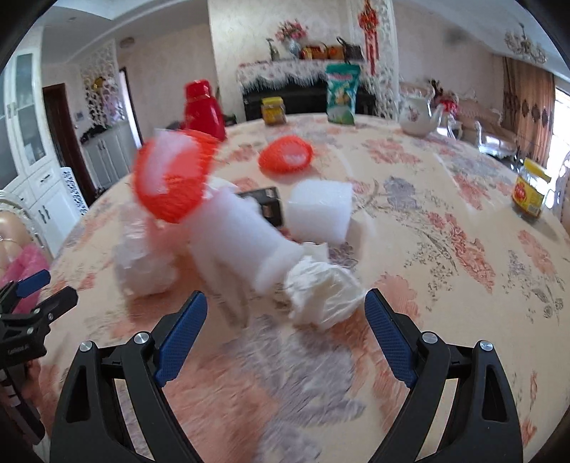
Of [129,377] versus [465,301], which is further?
[465,301]

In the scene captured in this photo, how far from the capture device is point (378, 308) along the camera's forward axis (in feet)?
0.327

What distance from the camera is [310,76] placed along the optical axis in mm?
1996

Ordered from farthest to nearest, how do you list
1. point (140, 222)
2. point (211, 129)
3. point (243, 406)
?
point (211, 129) > point (140, 222) > point (243, 406)

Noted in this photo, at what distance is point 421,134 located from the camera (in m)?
0.574

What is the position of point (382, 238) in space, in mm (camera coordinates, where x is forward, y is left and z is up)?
(243, -113, -3)

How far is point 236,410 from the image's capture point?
0.383ft

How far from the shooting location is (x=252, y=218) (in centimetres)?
18.3

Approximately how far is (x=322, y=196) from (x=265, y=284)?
0.111m

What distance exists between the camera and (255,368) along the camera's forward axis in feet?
0.472

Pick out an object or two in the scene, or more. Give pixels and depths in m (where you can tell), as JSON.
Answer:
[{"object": "white teapot", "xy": [416, 114], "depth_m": 0.537}, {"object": "white foam block", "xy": [318, 208], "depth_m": 0.222}, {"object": "pink bag", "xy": [26, 265]}, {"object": "orange foam net", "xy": [171, 177]}]

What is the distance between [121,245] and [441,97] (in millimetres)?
4178

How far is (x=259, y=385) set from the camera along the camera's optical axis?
5.23 inches

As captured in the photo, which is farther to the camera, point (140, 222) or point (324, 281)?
point (140, 222)

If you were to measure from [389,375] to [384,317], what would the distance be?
0.257 ft

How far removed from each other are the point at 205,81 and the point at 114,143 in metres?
2.826

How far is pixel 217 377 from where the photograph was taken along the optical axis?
138 mm

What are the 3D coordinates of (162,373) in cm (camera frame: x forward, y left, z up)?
(6.1, 4.7, -5.2)
